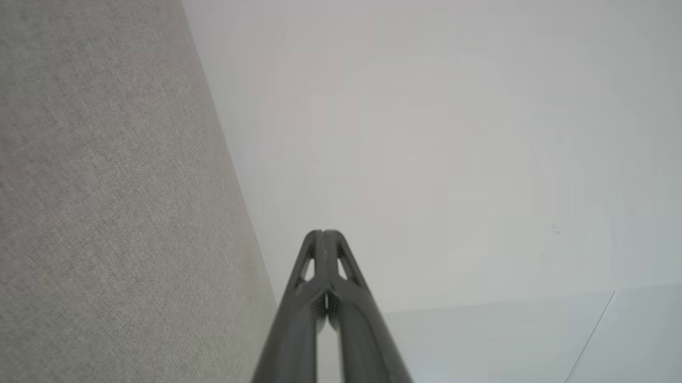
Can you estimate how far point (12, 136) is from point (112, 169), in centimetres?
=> ~6.1 centimetres
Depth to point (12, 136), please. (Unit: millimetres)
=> ~133 millimetres
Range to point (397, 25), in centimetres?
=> ~47.9 centimetres
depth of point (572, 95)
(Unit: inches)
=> ~19.9 inches
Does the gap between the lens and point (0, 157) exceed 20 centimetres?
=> no
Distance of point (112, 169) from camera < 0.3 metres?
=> yes
